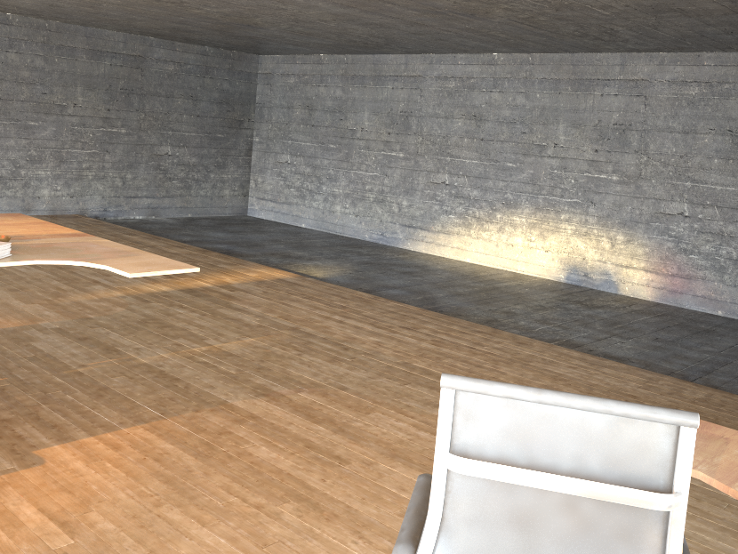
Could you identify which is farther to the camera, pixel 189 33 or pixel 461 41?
pixel 189 33

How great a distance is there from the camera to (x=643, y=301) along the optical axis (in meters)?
8.41

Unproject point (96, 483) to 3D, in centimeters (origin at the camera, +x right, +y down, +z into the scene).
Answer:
(-106, 79, 310)

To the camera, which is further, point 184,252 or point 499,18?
point 184,252

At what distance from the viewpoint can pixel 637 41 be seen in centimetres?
742

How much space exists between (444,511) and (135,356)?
11.5 ft

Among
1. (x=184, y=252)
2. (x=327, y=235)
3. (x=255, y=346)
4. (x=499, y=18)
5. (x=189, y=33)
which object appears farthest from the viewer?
(x=327, y=235)

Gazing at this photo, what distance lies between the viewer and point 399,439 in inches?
151

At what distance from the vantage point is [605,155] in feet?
28.3

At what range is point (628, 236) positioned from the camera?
28.0 feet

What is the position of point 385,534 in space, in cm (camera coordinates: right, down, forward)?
(6, 92, 295)

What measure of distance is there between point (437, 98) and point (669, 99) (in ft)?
9.79

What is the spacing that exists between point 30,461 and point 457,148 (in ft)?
24.6

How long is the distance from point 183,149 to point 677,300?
279 inches

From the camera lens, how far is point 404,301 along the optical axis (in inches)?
288

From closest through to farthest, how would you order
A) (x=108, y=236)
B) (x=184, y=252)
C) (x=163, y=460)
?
1. (x=163, y=460)
2. (x=184, y=252)
3. (x=108, y=236)

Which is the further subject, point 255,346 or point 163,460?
point 255,346

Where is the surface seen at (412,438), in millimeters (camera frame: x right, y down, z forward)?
(203, 766, 3867)

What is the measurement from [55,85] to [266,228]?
3478 millimetres

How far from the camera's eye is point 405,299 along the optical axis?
739 centimetres

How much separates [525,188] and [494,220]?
58cm

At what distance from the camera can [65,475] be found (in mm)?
3141

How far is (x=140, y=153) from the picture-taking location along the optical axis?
10994mm
